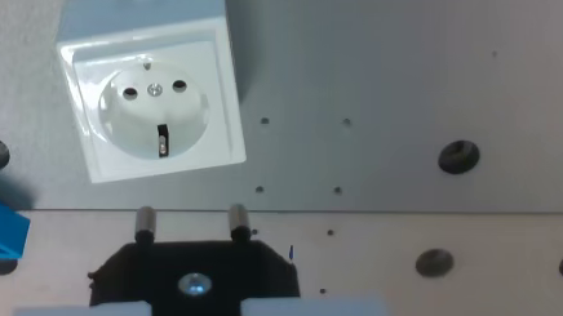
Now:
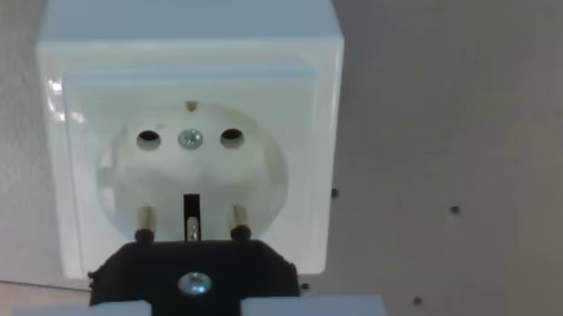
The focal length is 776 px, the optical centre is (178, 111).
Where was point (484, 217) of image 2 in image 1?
[367, 124]
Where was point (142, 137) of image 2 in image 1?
[126, 92]
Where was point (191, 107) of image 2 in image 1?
[147, 67]
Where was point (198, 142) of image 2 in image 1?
[159, 91]
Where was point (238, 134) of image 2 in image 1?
[183, 84]
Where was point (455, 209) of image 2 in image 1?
[347, 121]
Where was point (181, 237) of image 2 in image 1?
[157, 152]
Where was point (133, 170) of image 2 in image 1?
[124, 114]
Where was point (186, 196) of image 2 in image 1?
[159, 126]
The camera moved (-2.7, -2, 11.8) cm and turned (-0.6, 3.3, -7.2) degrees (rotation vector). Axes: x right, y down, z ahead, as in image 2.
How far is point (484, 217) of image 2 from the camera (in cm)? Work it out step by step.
Same point in image 1: (367, 124)
Lens distortion: small
With the camera's turn undone = (367, 124) rotated by (0.6, -3.3, 7.2) degrees = (318, 136)
Shift in x = 318 - 484 = -166 px
Pixels from centre = 318 - 178 = 140 px
Depth = (focal length * move right - pixels from centre * move ahead) / shift = (776 * (-2.7) - 140 * 11.8) / (-166) = (-2095.2 - 1652) / (-166) = -3747.2 / (-166) = 22.6 cm
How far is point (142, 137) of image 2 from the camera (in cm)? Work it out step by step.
Same point in image 1: (126, 92)
Lens distortion: small
With the camera's turn undone = (126, 92) rotated by (0.6, -3.3, 7.2) degrees = (84, 75)
Shift in y = 75 - 137 = -62 px
Pixels from centre = 75 - 111 = -36 px
Depth = (focal length * move down - pixels from centre * move ahead) / shift = (776 * (-2) - (-36) * 11.8) / (-62) = (-1552 - (-424.8)) / (-62) = -1127.2 / (-62) = 18.2 cm
